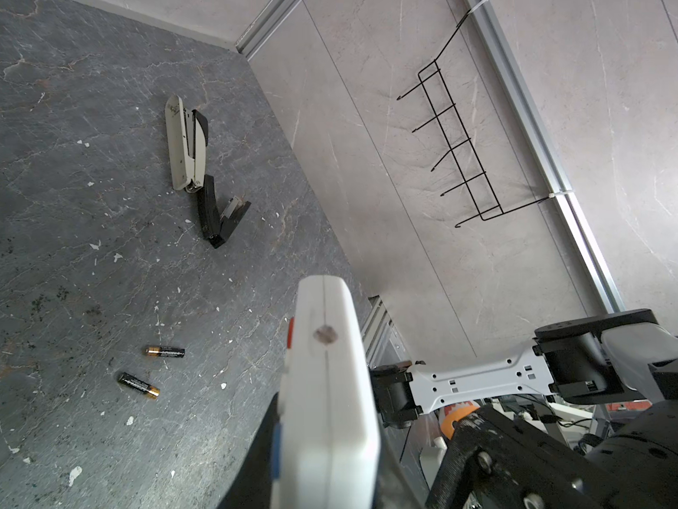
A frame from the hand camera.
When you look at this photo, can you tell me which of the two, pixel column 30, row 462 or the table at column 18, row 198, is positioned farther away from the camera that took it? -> table at column 18, row 198
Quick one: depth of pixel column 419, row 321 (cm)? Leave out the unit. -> 84.1
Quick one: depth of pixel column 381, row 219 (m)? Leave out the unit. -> 0.783
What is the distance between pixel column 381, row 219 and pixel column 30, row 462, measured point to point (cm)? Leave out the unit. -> 70.6
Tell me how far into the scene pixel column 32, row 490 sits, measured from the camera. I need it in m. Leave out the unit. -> 0.231
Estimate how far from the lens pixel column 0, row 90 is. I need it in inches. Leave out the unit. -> 11.2
